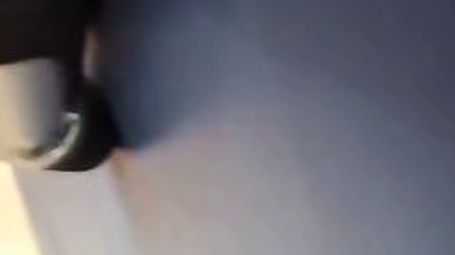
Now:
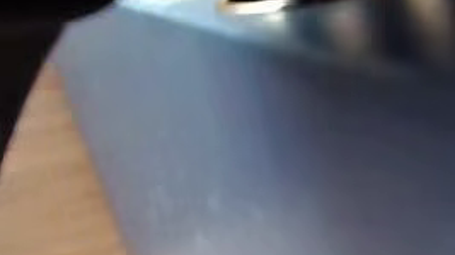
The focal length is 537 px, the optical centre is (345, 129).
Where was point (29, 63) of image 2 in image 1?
on the gripper
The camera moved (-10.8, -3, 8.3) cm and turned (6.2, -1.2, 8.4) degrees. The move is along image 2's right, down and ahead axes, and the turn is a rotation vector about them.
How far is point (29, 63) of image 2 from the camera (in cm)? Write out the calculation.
Same point in image 1: it moves with the camera, so can't triangulate
Depth by eye ≈ 7.1 cm
